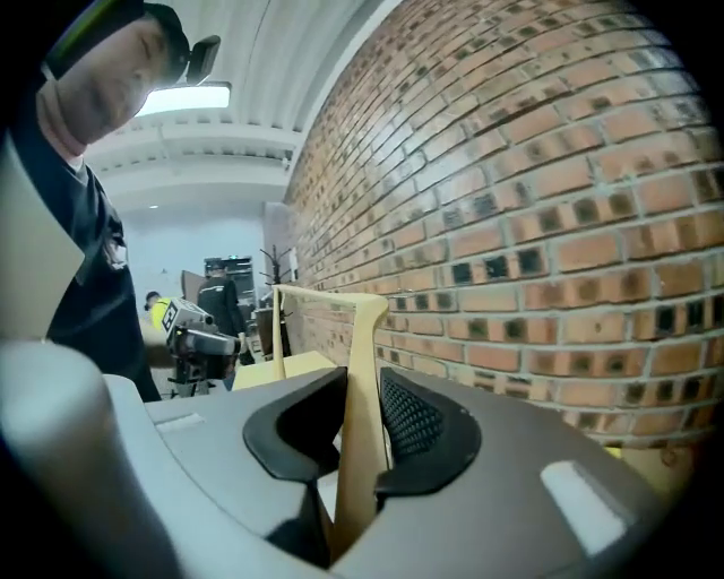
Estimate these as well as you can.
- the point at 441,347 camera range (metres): 0.40
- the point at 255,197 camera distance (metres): 1.79
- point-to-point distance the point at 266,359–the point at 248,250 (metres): 4.95
